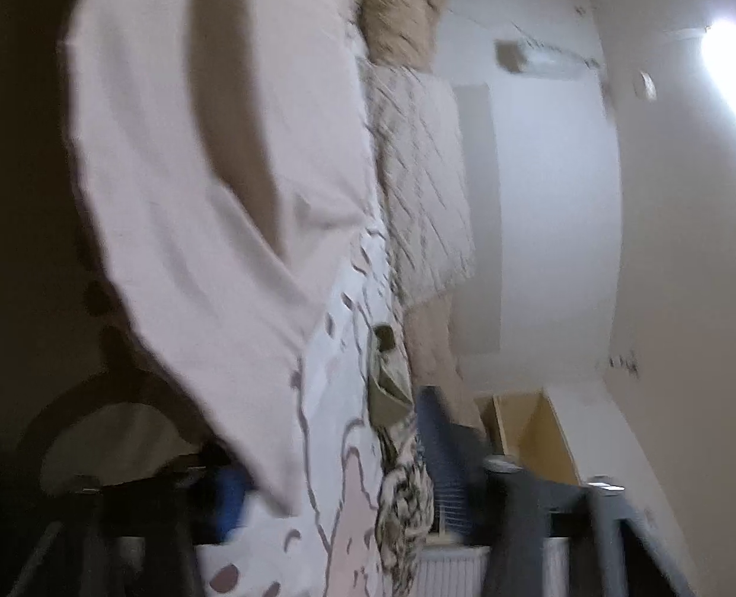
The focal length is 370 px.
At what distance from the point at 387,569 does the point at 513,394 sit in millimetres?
1305

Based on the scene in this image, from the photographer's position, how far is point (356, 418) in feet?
1.372

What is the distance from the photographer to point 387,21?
2.526 feet

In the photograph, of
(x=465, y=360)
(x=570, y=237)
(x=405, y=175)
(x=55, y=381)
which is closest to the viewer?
(x=55, y=381)

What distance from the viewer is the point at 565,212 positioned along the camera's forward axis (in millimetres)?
1326

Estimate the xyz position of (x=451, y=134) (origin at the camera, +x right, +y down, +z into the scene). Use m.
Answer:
(0.247, -0.475, 0.973)

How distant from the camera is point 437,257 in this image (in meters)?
1.016

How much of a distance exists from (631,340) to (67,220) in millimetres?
1741

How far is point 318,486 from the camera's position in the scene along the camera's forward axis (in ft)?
0.841

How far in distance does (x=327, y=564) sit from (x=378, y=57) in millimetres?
1051

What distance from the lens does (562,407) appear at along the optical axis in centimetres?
146.0

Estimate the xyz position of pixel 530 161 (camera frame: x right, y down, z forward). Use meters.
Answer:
(0.649, -0.535, 1.281)

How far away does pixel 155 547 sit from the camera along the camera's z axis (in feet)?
0.148

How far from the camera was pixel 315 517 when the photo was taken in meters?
0.239

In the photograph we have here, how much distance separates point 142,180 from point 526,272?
152.9cm

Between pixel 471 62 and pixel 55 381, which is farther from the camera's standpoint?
pixel 471 62

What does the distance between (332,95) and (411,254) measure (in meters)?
0.563

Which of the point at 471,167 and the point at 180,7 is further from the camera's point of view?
the point at 471,167

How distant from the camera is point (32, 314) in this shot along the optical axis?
6.7 centimetres

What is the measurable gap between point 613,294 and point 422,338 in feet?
3.304

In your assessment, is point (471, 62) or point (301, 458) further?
point (471, 62)

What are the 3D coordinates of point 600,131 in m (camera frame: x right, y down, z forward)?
(0.972, -0.683, 1.177)

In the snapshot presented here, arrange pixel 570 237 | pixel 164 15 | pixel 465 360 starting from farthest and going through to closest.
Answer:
pixel 465 360 > pixel 570 237 > pixel 164 15
